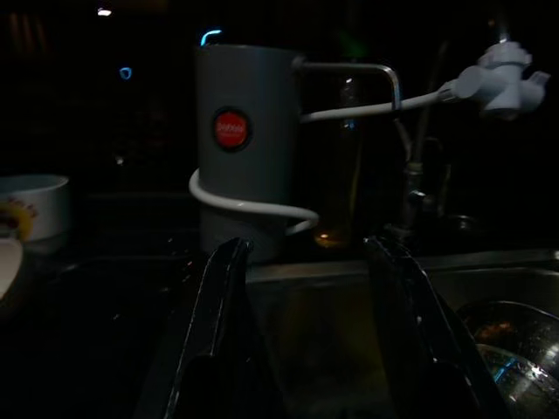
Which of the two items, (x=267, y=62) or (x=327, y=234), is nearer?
(x=267, y=62)

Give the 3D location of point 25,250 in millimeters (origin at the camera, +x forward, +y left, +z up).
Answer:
(298, 216, -37)

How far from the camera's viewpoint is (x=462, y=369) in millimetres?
61

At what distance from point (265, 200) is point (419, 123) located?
9.85 inches

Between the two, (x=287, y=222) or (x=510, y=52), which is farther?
(x=287, y=222)

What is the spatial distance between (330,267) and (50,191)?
13.49 inches

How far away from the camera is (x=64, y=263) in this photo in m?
0.390

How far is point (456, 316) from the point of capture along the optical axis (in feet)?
0.239

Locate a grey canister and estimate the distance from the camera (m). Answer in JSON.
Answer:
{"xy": [240, 145], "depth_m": 0.376}

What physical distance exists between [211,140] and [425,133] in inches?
11.80

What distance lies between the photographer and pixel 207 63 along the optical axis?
357mm

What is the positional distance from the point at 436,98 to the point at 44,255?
44.8cm

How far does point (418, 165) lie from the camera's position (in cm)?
50.6

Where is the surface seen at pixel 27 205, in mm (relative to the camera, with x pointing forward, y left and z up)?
(379, 272, 2)

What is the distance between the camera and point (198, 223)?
0.511 meters

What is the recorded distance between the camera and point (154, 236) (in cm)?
47.8

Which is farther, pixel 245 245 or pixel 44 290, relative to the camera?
pixel 44 290

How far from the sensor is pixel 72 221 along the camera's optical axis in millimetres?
434
